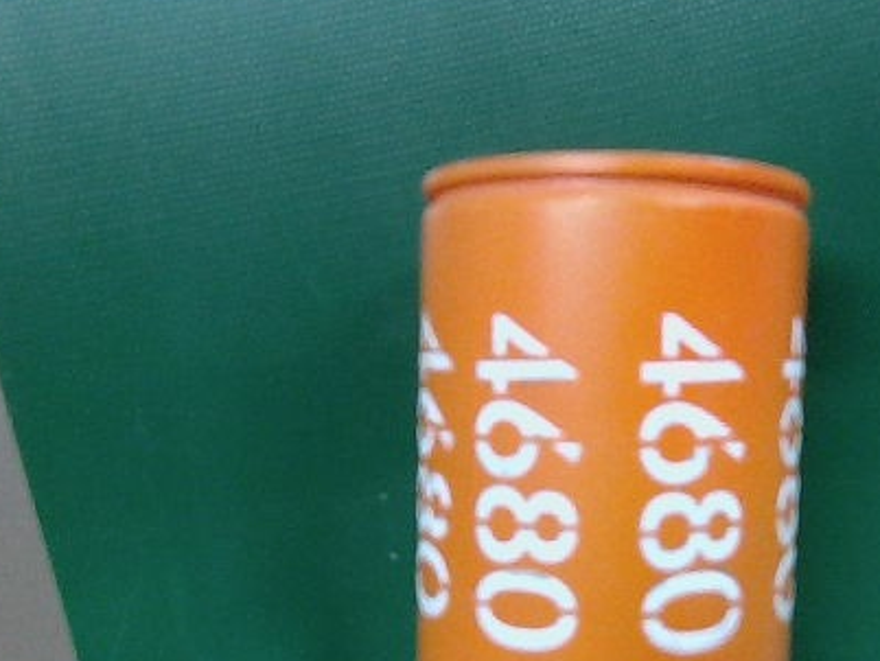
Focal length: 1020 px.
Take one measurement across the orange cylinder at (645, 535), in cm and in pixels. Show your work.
Physical span ≈ 4.3 cm
Opposite edges: (420, 529), (794, 539)
Apparent span = √((794 − 420)² + (539 − 529)²) = 374 px
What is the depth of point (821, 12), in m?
0.14
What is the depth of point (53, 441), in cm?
14.1
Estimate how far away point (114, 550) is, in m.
0.14
